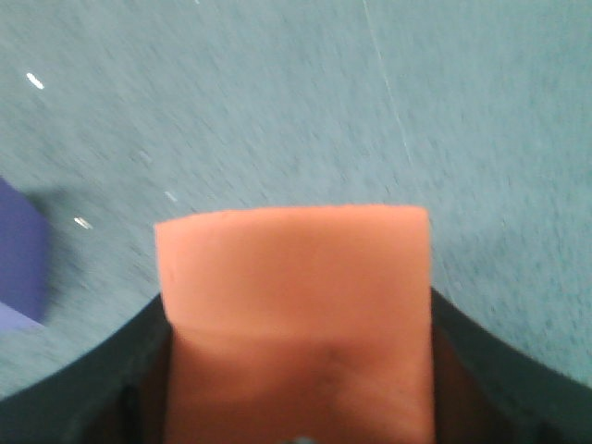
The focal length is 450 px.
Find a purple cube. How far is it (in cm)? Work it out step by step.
Location: (23, 227)
Edges: (24, 197), (24, 326)
Span in the image = 326 - 197 = 129 px
Actual span: about 6.5 cm
Distance = focal length * actual span / span in the image = 450 * 6.5 / 129 = 22.7 cm
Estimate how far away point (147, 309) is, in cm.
9.6
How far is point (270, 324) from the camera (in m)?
0.085
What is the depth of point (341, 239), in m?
0.086
